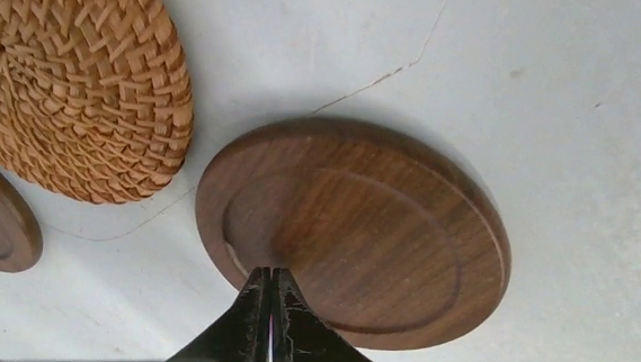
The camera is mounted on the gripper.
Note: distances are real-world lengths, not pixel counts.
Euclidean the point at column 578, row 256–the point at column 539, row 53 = 0.056 m.
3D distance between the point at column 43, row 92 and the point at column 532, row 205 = 0.130 m.
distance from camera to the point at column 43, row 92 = 0.129 m.
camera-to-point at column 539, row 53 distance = 0.095 m.
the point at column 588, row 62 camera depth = 0.094 m.
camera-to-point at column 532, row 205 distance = 0.118 m.
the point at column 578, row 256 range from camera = 0.124 m.
